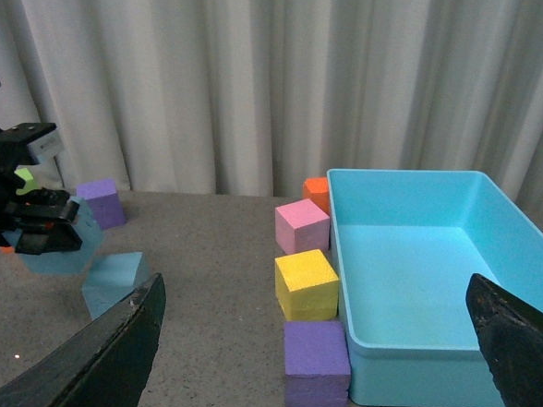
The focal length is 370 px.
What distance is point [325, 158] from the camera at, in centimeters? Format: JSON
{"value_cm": 68.0}
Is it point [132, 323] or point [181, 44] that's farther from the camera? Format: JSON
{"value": "point [181, 44]"}
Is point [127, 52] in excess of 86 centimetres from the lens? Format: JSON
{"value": false}
